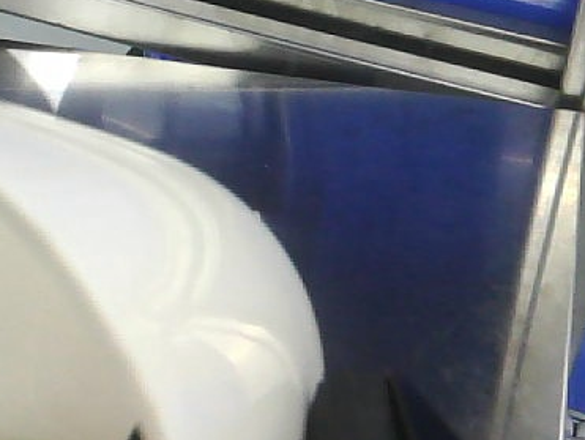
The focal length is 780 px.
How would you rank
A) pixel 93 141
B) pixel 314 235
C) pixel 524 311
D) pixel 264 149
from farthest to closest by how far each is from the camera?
pixel 264 149 > pixel 314 235 > pixel 524 311 > pixel 93 141

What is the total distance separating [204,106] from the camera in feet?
1.89

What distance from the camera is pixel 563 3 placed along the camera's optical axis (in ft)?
1.89

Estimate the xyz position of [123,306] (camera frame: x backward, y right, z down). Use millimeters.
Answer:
(-86, -18, 10)

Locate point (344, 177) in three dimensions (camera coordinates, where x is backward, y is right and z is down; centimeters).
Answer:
(-51.0, 3.4, -2.8)

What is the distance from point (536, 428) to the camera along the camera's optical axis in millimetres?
366

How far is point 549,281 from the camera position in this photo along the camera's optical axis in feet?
1.42

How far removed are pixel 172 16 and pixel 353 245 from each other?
265 millimetres

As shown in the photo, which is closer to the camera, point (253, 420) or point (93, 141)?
point (253, 420)

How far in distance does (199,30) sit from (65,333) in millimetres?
481

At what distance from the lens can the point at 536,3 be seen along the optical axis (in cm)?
58.5

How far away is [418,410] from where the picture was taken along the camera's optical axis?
4.08 inches

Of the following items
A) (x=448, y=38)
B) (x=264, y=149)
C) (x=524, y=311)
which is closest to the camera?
(x=524, y=311)

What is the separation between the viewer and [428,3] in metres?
0.60

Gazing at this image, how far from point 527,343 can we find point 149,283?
343 millimetres

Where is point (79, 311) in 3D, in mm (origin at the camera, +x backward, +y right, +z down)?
(-160, -44, 19)

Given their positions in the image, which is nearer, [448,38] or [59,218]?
[59,218]

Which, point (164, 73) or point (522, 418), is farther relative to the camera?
point (164, 73)

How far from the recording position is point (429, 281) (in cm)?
43.8

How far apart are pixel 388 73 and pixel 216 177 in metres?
0.17

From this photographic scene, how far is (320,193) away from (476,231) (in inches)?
3.93

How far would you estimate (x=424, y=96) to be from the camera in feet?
1.88

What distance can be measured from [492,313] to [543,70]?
24.1cm
